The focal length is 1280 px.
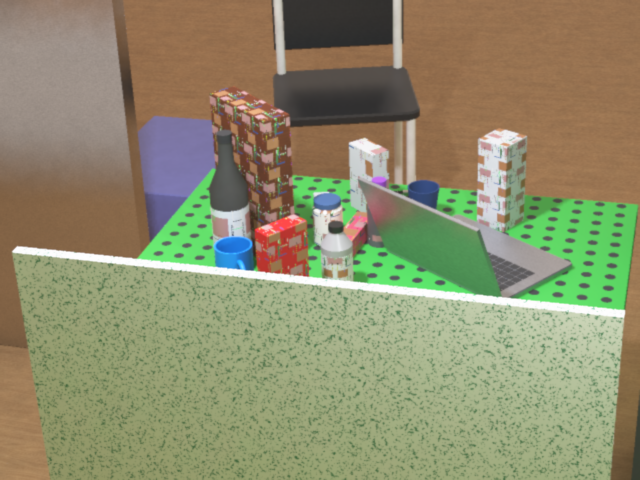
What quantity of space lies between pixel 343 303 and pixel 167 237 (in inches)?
31.55

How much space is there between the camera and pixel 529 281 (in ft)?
8.145

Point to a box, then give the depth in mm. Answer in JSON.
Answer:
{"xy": [501, 179], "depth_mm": 2645}

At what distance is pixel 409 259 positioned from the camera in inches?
101.80

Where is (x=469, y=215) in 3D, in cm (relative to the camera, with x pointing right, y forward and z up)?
(32.4, 277.1, 5.3)

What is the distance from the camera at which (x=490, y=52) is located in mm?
5630

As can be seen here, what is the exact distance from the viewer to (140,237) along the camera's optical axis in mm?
3315

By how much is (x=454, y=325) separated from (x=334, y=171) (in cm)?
261.8

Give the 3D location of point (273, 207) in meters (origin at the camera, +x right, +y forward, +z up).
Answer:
(-0.092, 2.529, 0.064)

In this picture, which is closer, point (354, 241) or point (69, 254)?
point (69, 254)

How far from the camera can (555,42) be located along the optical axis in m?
5.716

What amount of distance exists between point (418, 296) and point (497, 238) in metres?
0.705

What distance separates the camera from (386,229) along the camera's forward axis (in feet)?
8.429

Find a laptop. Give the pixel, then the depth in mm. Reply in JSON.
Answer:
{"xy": [459, 246], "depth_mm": 2385}

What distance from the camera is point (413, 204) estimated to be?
94.74 inches

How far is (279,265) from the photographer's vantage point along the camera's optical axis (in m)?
2.368

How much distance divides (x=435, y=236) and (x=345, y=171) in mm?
2157

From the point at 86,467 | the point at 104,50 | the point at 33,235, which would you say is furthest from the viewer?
the point at 33,235

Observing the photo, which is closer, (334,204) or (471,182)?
(334,204)
